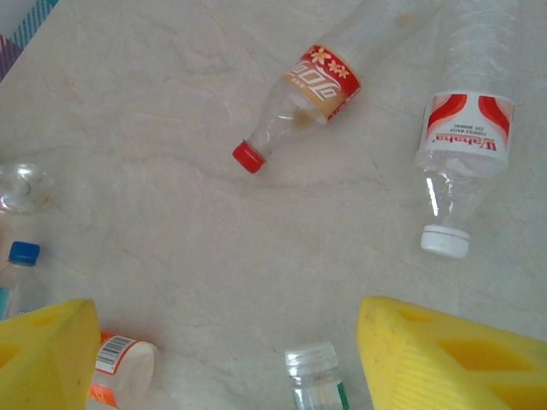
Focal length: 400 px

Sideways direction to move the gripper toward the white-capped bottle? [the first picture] Right.
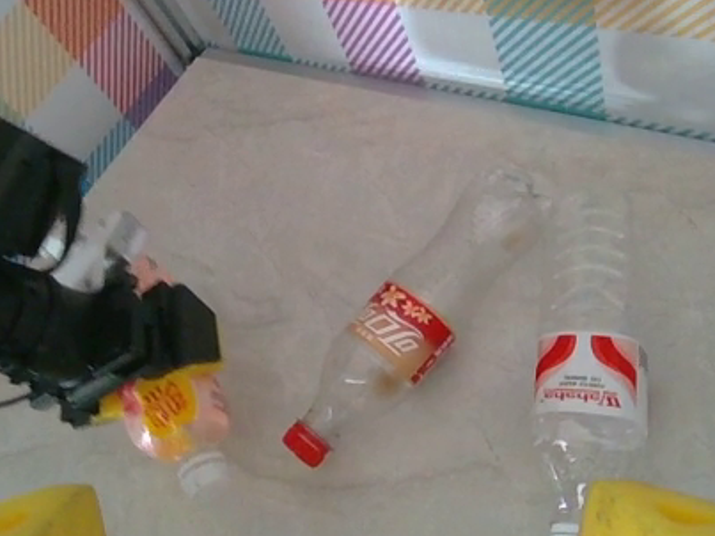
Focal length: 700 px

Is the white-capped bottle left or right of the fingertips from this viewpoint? Right.
